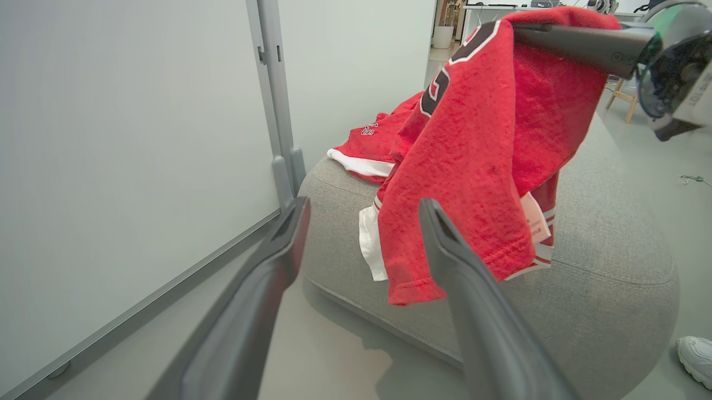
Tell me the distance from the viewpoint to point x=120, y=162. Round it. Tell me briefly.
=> Point x=120, y=162 has a depth from the camera of 44 centimetres.
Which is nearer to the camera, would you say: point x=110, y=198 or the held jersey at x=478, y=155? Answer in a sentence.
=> Comparing point x=110, y=198 with the held jersey at x=478, y=155, the nearer to the camera is the held jersey at x=478, y=155.
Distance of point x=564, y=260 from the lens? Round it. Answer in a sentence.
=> The estimated depth of point x=564, y=260 from the camera is 31 centimetres.
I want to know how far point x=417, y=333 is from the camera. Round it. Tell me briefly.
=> The camera is separated from point x=417, y=333 by 43 centimetres.
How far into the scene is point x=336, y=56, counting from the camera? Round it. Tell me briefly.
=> Point x=336, y=56 is at a depth of 81 centimetres.
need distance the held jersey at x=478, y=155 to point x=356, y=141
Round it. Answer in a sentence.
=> Measured in 3D, the distance from the held jersey at x=478, y=155 to point x=356, y=141 is 31 centimetres.
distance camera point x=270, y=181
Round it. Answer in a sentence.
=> From the look of it, point x=270, y=181 is 74 centimetres from the camera.
